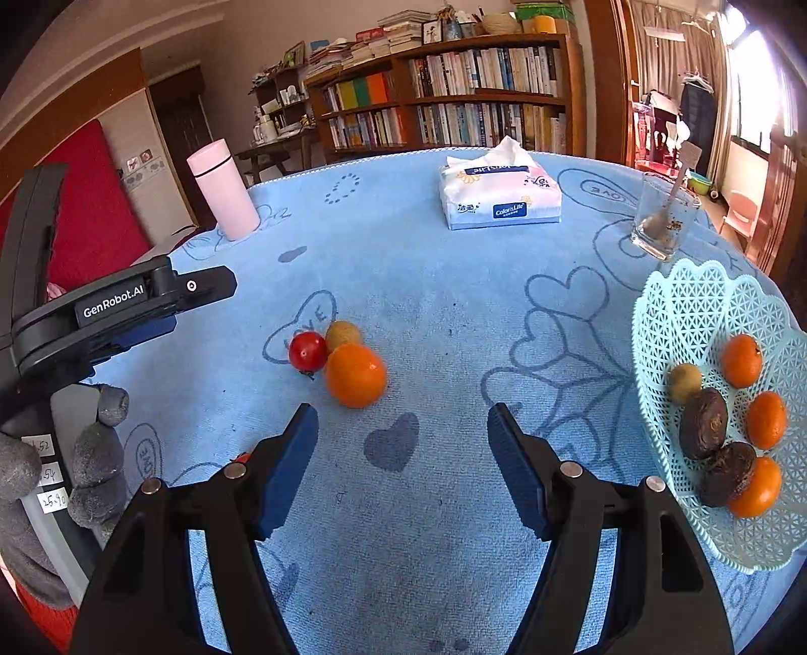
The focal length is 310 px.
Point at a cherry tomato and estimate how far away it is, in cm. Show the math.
Location: (308, 351)
Endpoints: (296, 370), (320, 333)
Apparent size = sqrt((320 - 296)^2 + (370 - 333)^2) = 44 px
True size ≈ 3.1 cm
Distance from the camera = focal length * true size / apparent size = 310 * 3.1 / 44 = 21.8 cm
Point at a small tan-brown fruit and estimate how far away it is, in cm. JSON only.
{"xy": [343, 335], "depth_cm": 20.8}
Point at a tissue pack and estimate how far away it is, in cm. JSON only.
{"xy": [500, 199], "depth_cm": 28.0}
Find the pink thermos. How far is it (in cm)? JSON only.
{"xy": [225, 197], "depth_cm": 37.6}
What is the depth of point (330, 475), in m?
0.16
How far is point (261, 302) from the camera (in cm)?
28.4
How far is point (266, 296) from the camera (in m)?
0.29
